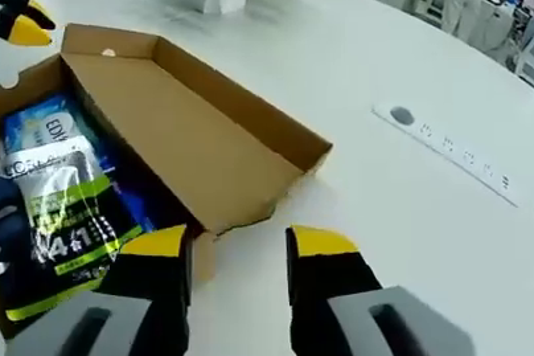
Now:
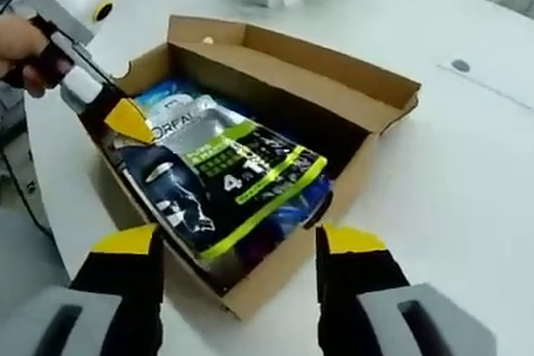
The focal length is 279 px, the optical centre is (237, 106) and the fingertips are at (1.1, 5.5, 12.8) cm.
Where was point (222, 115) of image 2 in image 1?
[83, 164]
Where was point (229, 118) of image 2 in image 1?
[87, 170]
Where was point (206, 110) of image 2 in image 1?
[72, 152]
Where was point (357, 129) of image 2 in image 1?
[194, 222]
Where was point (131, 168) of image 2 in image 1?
out of view
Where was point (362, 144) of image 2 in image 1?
[197, 238]
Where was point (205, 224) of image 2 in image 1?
[19, 284]
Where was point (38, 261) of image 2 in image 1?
out of view
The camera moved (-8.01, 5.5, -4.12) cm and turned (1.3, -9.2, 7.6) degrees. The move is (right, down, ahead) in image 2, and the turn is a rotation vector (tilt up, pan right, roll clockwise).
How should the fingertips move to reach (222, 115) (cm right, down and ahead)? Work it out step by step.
Same point in image 1: (83, 164)
Lens distortion: too large to triangulate
Depth ≈ 26.1 cm
Right of the camera = (x − centre x) × depth ÷ focal length = (222 − 237) × 26.1 ÷ 279 = -1.4 cm
Down from the camera = (y − centre y) × depth ÷ focal length = (115 − 106) × 26.1 ÷ 279 = 0.8 cm
From the fingertips = (right, down, depth) − fingertips = (-1.4, 0.8, 26.1) − (1.1, 5.5, 12.8) = (-2.5, -4.7, 13.3) cm
If I closed now, would that point be between the fingertips? no
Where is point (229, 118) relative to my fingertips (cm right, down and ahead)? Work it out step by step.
Same point in image 1: (87, 170)
Lens distortion: too large to triangulate
Depth ≈ 25.6 cm
Right of the camera = (x − centre x) × depth ÷ focal length = (229 − 237) × 25.6 ÷ 279 = -0.7 cm
Down from the camera = (y − centre y) × depth ÷ focal length = (118 − 106) × 25.6 ÷ 279 = 1.1 cm
From the fingertips = (right, down, depth) − fingertips = (-0.7, 1.1, 25.6) − (1.1, 5.5, 12.8) = (-1.8, -4.4, 12.8) cm
If I closed now, would that point be between the fingertips? no
